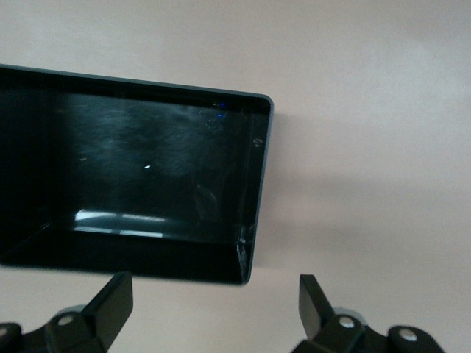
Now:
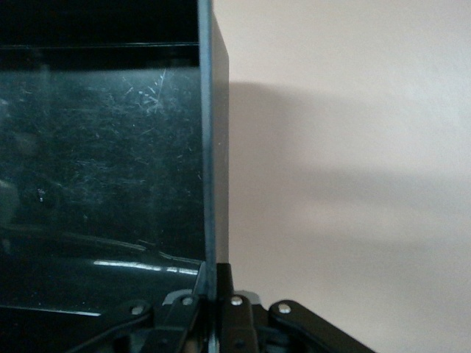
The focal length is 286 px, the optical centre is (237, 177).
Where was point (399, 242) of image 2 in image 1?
[277, 169]
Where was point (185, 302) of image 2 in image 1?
on the gripper
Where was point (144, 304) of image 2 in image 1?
on the gripper
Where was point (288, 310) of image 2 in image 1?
on the gripper
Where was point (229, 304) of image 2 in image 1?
on the gripper
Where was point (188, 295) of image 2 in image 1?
on the gripper
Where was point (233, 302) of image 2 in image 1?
on the gripper
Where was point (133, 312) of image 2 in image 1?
on the gripper
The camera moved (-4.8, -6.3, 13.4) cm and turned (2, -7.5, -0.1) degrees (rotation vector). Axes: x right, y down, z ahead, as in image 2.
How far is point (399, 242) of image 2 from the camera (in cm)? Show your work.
In image 1: (277, 169)
Lens distortion: small
Without the rotation = (277, 169) rotated by (-2, 7.5, 0.1) degrees = (316, 179)
Disparity in x = 316 − 399 = -83 px
Pixels from centre = 316 − 237 = 79 px
Depth = (focal length × move right − pixels from centre × move ahead) / disparity = (286 × (-4.8) − 79 × 13.4) / (-83) = (-1372.8 − 1058.6) / (-83) = -2431.4 / (-83) = 29.3 cm
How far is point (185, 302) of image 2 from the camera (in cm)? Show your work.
In image 1: it moves with the camera, so can't triangulate
Estimated depth ≈ 11.6 cm
